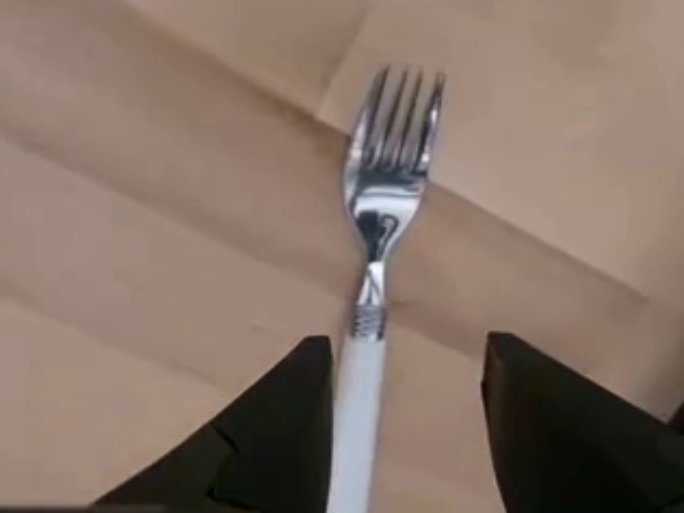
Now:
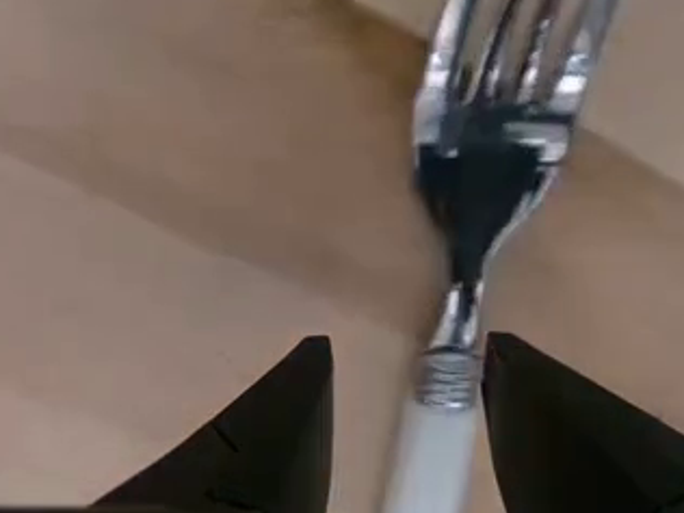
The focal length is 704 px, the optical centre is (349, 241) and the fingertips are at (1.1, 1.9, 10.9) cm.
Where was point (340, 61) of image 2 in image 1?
[308, 148]
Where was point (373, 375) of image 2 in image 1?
[323, 323]
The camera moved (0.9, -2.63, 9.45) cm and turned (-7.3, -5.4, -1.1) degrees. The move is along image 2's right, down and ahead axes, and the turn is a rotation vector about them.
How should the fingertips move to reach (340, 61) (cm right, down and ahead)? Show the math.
In image 1: (308, 148)
Lens distortion: small
Corrected for the turn = (308, 148) rotated by (7.3, 5.4, 1.1) degrees = (377, 55)
Disparity in x = 377 − 340 = 37 px
Pixels from centre = 377 − 349 = 28 px
Depth = (focal length × move right − pixels from centre × move ahead) ÷ disparity = (704 × 0.9 − 28 × 9.45) ÷ 37 = (633.6 − 264.6) ÷ 37 = 369 ÷ 37 = 10.0 cm
Right of the camera = (x − centre x) × depth ÷ focal length = (340 − 349) × 10.0 ÷ 704 = -0.1 cm
Down from the camera = (y − centre y) × depth ÷ focal length = (61 − 241) × 10.0 ÷ 704 = -2.6 cm
From the fingertips = (right, down, depth) − fingertips = (-0.1, -2.6, 10.0) − (1.1, 1.9, 10.9) = (-1.2, -4.5, -0.9) cm
Is that point where the fingertips would close? no
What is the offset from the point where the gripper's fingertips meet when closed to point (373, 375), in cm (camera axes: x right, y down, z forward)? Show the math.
In image 1: (323, 323)
Lens distortion: small
Corrected for the turn = (323, 323) rotated by (7.3, 5.4, 1.1) degrees = (389, 233)
Disparity in y = 233 − 375 = -142 px
Pixels from centre = 233 − 241 = -8 px
Depth = (focal length × move down − pixels from centre × move ahead) ÷ disparity = (704 × (-2.63) − (-8) × 9.45) ÷ (-142) = (-1851.52 − (-75.6)) ÷ (-142) = -1775.92 ÷ (-142) = 12.5 cm
Right of the camera = (x − centre x) × depth ÷ focal length = (373 − 349) × 12.5 ÷ 704 = 0.4 cm
Down from the camera = (y − centre y) × depth ÷ focal length = (375 − 241) × 12.5 ÷ 704 = 2.4 cm
From the fingertips = (right, down, depth) − fingertips = (0.4, 2.4, 12.5) − (1.1, 1.9, 10.9) = (-0.7, 0.5, 1.6) cm
Is that point where the fingertips would close? maybe
